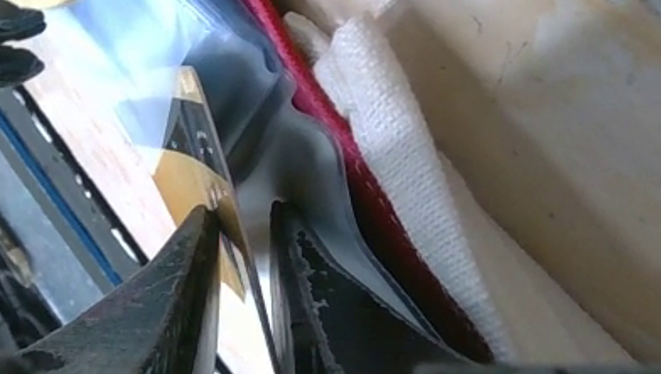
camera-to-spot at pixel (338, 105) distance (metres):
0.101
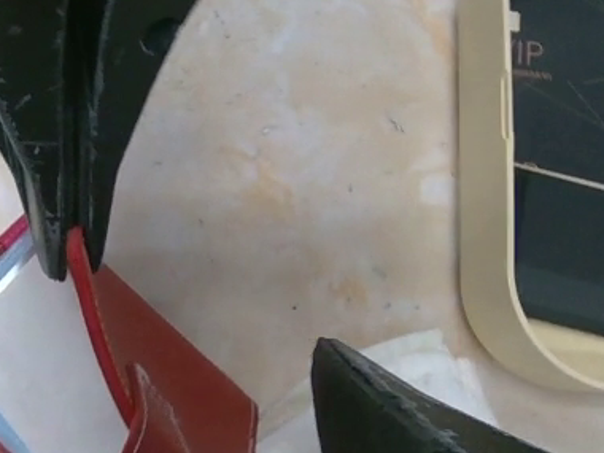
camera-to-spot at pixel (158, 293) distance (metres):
0.256
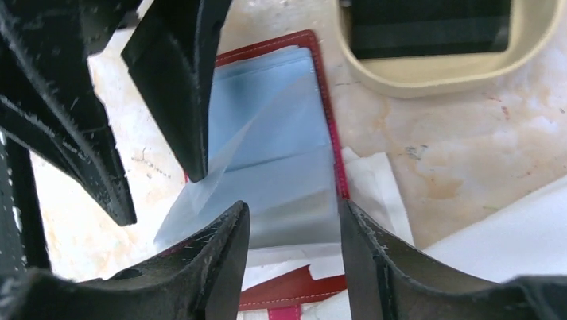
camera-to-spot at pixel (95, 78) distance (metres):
0.248
